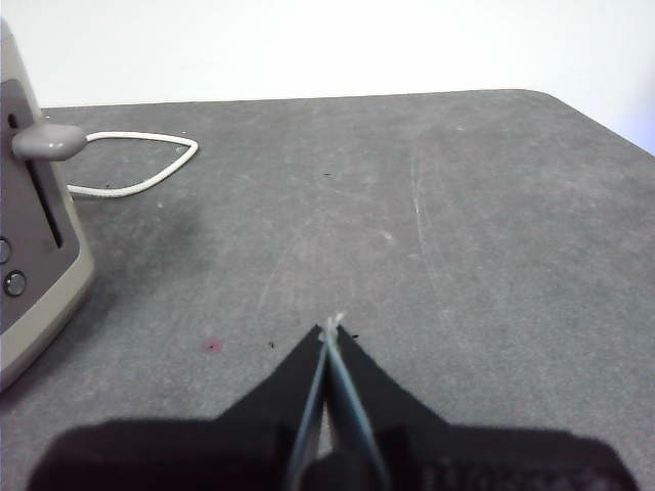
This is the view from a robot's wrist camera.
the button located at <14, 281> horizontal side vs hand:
left
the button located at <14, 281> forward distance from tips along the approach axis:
101mm
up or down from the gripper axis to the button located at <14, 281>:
down
